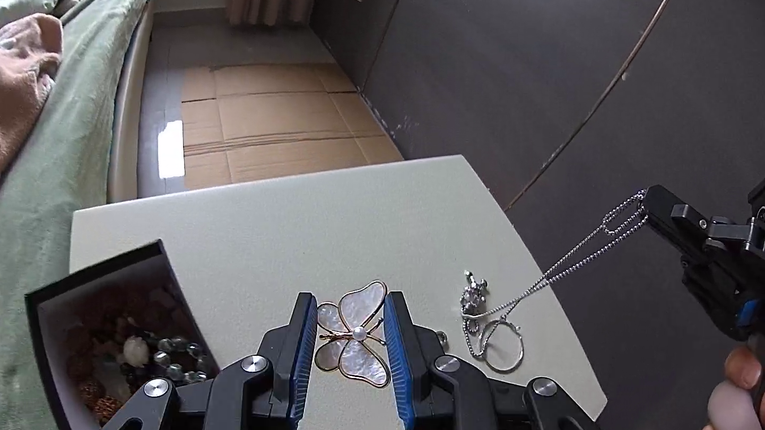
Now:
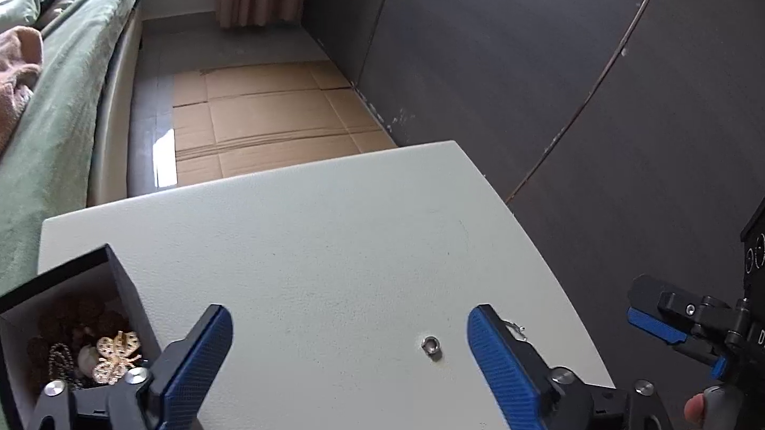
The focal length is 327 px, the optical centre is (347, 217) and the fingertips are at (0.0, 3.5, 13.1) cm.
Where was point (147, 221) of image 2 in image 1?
[184, 217]
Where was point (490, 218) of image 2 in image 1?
[492, 227]
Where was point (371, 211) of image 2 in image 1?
[387, 217]
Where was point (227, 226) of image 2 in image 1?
[257, 224]
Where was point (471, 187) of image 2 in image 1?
[476, 199]
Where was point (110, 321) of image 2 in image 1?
[155, 312]
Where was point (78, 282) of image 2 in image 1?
[125, 274]
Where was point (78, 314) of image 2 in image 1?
[124, 304]
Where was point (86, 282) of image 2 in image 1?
[133, 274]
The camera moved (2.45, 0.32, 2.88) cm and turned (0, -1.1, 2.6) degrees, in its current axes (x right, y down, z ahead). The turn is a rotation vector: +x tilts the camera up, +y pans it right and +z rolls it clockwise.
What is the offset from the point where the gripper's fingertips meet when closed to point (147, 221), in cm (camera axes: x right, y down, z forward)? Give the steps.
In image 1: (184, 217)
Lens distortion: too large to triangulate
Estimated depth ~ 22.2 cm
Right of the camera ~ -15.7 cm
Down from the camera ~ 0.3 cm
Offset = (right, down, depth) - fingertips = (-15.7, 0.3, 22.2) - (0.0, 3.5, 13.1) = (-15.7, -3.2, 9.1) cm
Would closing now pinch that exact spot? no
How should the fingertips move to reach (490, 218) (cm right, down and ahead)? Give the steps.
In image 1: (492, 227)
Lens distortion: too large to triangulate
Estimated depth ~ 30.7 cm
Right of the camera ~ 14.3 cm
Down from the camera ~ 0.1 cm
Offset = (right, down, depth) - fingertips = (14.3, 0.1, 30.7) - (0.0, 3.5, 13.1) = (14.3, -3.4, 17.6) cm
Would closing now pinch that exact spot? no
